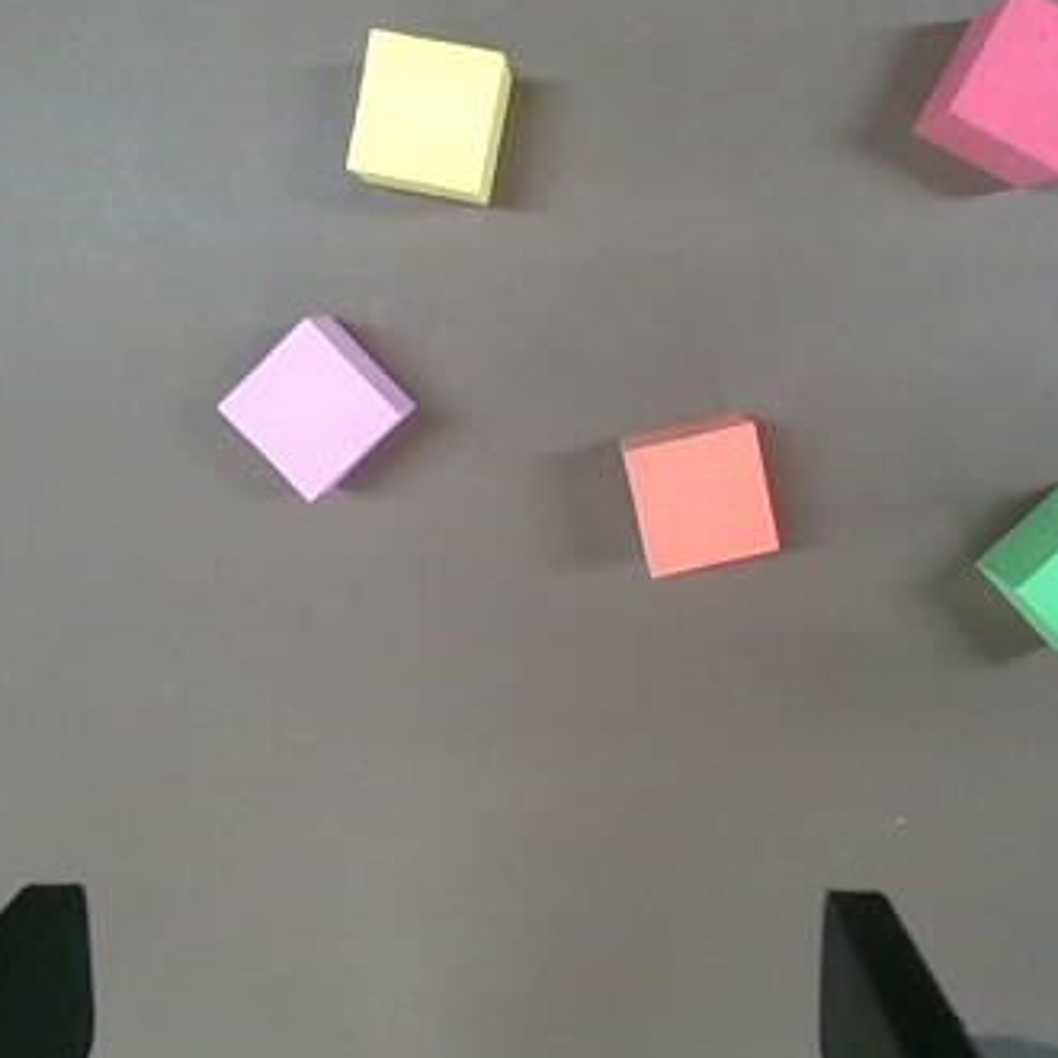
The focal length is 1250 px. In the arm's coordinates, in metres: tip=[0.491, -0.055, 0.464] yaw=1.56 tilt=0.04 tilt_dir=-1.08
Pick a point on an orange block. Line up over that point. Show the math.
Orange block: pixel (697, 476)
Spot straight below the gripper: (547, 514)
Offset right in the picture ≈ 0.070 m
Offset up in the picture ≈ 0.025 m
Picture right, in the arm's axes = (cos(yaw), sin(yaw)) = (cos(1.56), sin(1.56)) = (0.011, 1.000)
Picture up, in the arm's axes = (-sin(yaw), cos(yaw)) = (-1.000, 0.011)
Move = offset right * picture right + offset up * picture up = 0.070 * (0.011, 1.000) + 0.025 * (-1.000, 0.011) = (-0.024, 0.070) m
Target = tip + move = (0.491, -0.055) + (-0.024, 0.070) = (0.467, 0.015) m
Distance to move = sqrt((-0.024)^2 + 0.070^2) = 0.074 m
Already lined up (within 0.02 m)? 0.074 >= 0.02, so no
